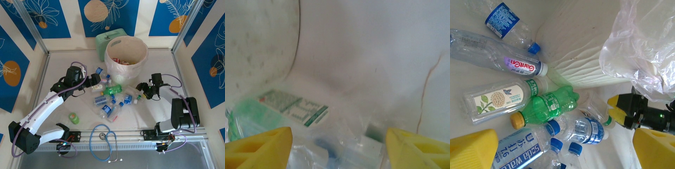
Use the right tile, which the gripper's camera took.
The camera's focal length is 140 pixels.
Operator: Fingertips: closer than 85 mm to the green bottle at [546, 107]? (Y/N)
Robot: N
